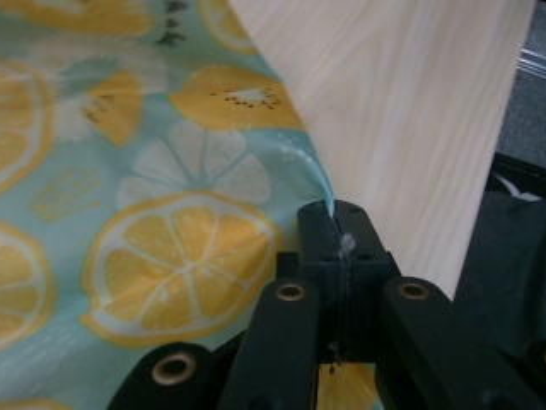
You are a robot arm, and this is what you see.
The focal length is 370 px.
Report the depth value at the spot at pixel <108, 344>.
0.091 m
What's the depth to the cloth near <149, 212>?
0.103 m
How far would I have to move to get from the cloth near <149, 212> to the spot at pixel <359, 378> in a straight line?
0.068 m
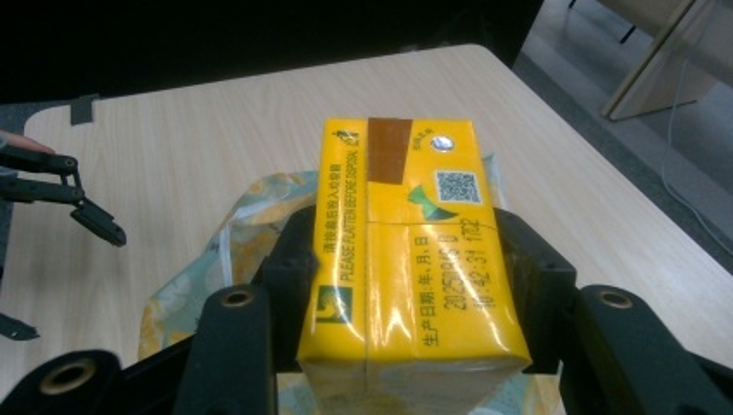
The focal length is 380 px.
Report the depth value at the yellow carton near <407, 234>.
0.082 m
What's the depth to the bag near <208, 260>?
0.244 m
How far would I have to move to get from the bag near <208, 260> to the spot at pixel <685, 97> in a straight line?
2.134 m
